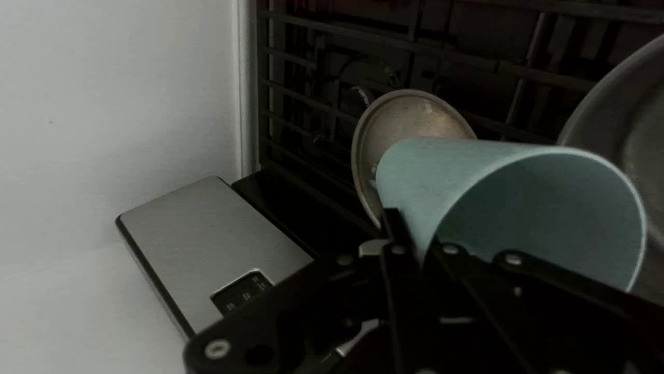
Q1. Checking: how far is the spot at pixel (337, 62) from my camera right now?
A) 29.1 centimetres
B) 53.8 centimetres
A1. B

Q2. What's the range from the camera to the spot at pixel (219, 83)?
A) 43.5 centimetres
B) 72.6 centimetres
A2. B

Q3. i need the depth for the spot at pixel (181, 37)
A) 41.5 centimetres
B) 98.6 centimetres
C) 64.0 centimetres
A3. C

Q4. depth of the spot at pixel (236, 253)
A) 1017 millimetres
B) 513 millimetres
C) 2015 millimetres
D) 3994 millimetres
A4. B

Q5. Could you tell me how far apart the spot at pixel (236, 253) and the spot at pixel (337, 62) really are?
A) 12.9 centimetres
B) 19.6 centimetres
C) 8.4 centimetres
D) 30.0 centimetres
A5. D

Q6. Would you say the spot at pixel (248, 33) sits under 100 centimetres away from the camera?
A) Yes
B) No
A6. A

